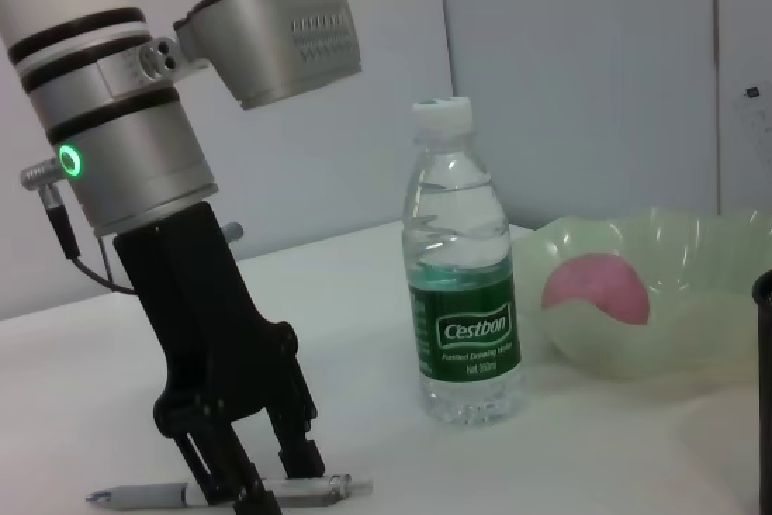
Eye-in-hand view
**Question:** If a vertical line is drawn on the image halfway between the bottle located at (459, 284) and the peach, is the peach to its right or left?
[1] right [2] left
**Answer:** [1]

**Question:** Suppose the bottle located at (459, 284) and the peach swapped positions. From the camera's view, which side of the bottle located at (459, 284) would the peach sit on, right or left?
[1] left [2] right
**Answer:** [1]

